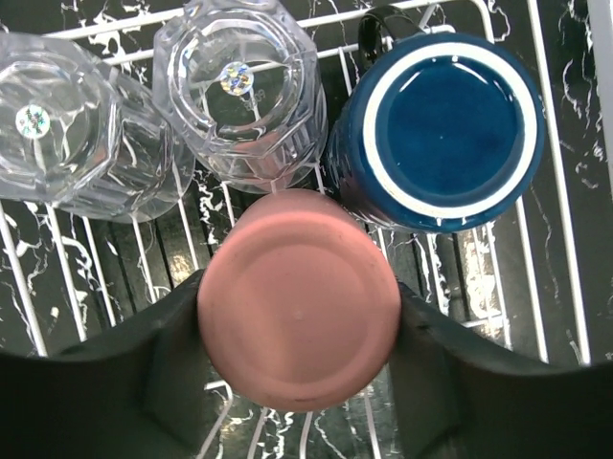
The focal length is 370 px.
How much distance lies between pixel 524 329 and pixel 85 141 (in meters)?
0.302

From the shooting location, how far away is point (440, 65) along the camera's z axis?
5.80 inches

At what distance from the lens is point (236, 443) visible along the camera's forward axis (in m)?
0.269

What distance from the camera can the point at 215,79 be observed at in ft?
0.480

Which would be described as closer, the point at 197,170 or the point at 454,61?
the point at 454,61

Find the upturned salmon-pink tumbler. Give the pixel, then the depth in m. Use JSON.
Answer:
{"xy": [299, 288], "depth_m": 0.106}

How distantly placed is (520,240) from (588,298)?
7.2 centimetres

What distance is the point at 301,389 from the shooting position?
0.356 feet

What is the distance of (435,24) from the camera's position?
0.834ft

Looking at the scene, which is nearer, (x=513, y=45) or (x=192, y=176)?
(x=192, y=176)

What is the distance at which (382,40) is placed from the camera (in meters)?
0.216

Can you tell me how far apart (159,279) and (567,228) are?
296 mm

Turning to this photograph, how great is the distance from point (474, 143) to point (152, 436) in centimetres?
14.8

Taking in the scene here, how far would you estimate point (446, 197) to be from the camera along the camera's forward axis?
15.1 cm

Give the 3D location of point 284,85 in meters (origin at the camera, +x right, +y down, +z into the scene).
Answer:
(-0.009, -0.058, 0.147)

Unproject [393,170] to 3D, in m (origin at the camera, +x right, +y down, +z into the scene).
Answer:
(0.034, -0.025, 0.150)

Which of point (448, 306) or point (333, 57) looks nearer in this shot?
point (333, 57)

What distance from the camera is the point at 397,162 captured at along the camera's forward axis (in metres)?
0.150
